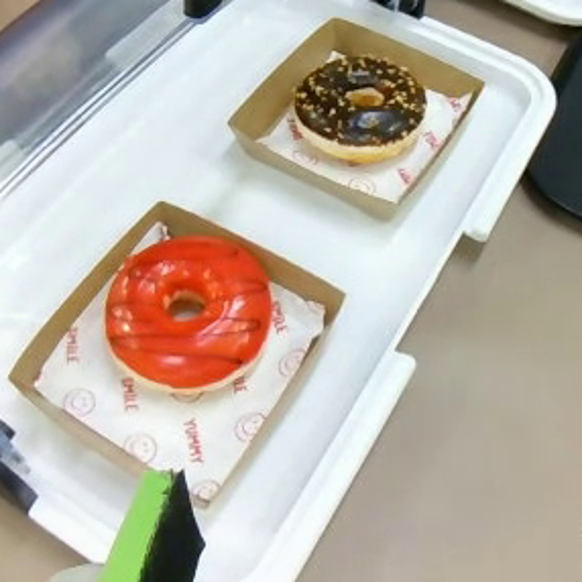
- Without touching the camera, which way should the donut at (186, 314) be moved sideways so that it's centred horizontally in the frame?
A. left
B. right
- B.
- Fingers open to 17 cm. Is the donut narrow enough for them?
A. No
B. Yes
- B.
